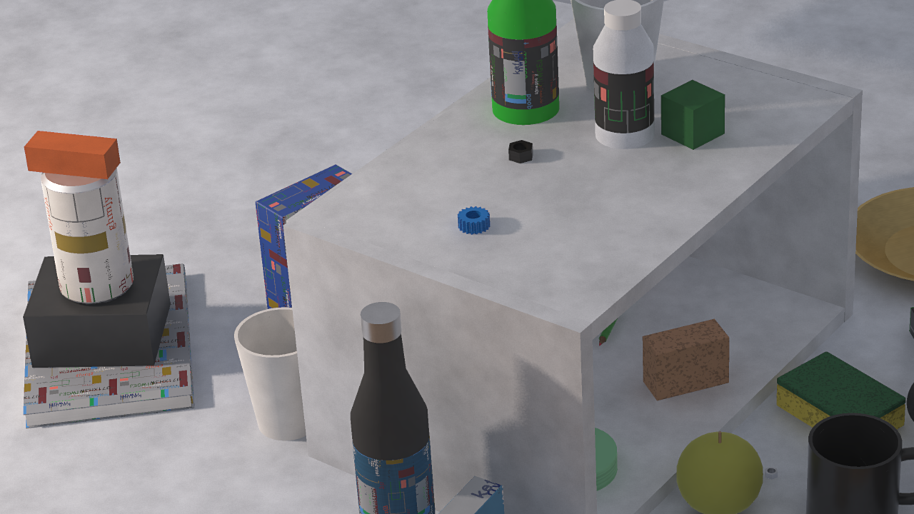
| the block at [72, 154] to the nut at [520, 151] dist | 0.4 m |
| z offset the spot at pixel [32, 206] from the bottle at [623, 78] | 0.5 m |
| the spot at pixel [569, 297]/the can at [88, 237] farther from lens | the can at [88, 237] |
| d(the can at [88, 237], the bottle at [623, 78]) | 0.5 m |
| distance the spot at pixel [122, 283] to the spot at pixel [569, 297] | 0.5 m |
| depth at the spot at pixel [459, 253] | 1.9 m |
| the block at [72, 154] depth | 2.0 m |
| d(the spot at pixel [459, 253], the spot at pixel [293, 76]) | 0.8 m |
